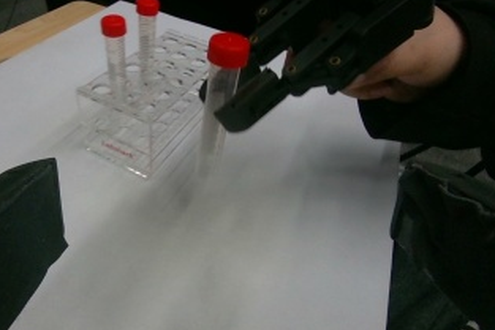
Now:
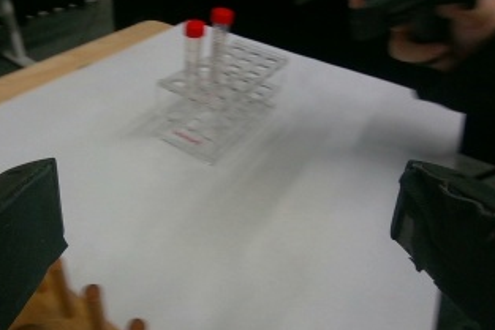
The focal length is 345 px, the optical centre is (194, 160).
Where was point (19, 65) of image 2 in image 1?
out of view
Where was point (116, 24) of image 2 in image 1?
[47, 1]
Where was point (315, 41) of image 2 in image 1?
hidden
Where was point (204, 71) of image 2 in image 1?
[133, 71]
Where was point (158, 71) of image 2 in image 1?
[87, 65]
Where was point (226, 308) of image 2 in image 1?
out of view
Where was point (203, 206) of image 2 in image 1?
[139, 230]
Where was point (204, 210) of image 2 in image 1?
[141, 235]
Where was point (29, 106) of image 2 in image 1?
out of view
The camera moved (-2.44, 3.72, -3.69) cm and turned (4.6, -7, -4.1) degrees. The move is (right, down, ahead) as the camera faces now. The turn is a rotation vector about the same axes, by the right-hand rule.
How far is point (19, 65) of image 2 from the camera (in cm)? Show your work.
Match in image 1: out of view, so can't triangulate
Estimated depth ≈ 174.0 cm
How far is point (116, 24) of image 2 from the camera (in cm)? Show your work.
Match in image 1: (47, 1)
Lens distortion: small
Corrected for the turn = (47, 1) rotated by (-4.6, 7, 4.1) degrees = (108, 31)
Shift in x = 108 - 116 = -8 px, too small to triangulate
Estimated depth ≈ 158.1 cm
